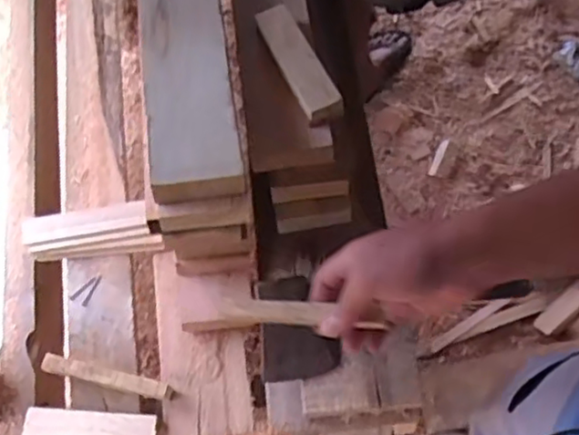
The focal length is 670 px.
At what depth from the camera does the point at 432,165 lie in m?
1.590

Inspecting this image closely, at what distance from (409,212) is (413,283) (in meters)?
1.077

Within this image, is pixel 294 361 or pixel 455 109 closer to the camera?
pixel 294 361

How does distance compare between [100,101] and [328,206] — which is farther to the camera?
[100,101]

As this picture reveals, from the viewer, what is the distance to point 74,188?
2.666ft

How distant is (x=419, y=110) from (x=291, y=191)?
1.039 meters

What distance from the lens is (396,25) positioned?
1.706 m

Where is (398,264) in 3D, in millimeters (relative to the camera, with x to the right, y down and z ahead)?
(77, 34, 475)

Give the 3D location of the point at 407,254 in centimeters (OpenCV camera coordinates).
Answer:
(8.3, 2.6, 47.4)

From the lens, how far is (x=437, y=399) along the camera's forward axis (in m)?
1.288

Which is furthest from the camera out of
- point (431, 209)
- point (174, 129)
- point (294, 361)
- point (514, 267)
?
point (431, 209)

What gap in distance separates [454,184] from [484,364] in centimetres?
44.7

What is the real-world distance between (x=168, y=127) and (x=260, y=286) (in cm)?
20.3

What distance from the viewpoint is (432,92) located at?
1663mm

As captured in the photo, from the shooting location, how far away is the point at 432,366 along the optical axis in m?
1.317

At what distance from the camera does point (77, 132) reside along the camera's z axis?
847 mm

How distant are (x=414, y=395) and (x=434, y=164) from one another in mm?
992

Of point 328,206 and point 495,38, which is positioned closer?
point 328,206

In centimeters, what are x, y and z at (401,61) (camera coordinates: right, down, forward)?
(28.2, -39.2, 168.7)

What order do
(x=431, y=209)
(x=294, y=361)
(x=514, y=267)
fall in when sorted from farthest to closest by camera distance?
(x=431, y=209)
(x=294, y=361)
(x=514, y=267)

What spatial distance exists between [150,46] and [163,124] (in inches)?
3.57

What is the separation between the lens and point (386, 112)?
1.633m

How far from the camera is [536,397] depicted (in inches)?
26.01
